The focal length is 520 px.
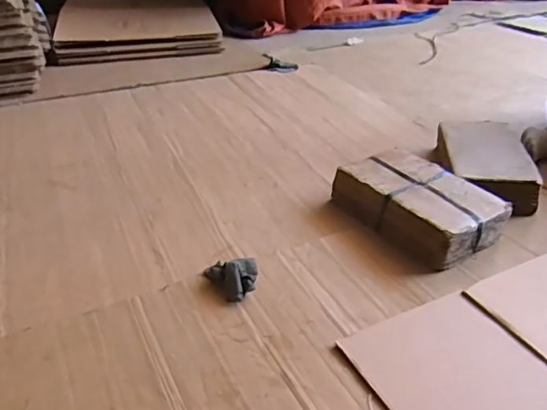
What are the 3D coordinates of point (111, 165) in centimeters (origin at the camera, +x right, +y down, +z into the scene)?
(-44.0, -10.8, 141.1)

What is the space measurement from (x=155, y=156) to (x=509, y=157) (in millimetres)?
928

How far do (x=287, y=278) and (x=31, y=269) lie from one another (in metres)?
0.528

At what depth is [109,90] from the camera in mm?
1860

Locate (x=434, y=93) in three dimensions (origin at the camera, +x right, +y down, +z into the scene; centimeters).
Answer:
(55.5, -38.4, 179.1)

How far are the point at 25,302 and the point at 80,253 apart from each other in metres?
0.157

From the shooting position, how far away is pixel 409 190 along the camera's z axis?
1.170 meters

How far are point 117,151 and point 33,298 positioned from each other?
0.569 metres

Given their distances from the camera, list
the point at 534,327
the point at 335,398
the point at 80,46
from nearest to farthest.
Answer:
1. the point at 335,398
2. the point at 534,327
3. the point at 80,46

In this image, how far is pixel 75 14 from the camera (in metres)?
2.244

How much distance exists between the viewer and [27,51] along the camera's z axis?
1777 millimetres

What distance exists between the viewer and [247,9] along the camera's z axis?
2.276m

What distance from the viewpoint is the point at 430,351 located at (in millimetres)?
884

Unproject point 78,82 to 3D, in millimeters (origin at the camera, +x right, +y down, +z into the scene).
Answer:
(-722, -454, 1916)

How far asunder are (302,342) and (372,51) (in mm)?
1556

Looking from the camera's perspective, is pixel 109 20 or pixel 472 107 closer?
pixel 472 107

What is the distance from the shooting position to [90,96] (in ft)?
5.990

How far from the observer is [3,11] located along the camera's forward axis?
170.3 centimetres

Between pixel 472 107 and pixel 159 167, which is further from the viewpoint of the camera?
pixel 472 107

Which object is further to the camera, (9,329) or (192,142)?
(192,142)

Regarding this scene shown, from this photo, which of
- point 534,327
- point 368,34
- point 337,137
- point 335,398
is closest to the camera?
point 335,398

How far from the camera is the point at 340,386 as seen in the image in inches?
33.05

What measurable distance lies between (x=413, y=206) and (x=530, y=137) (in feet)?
1.687
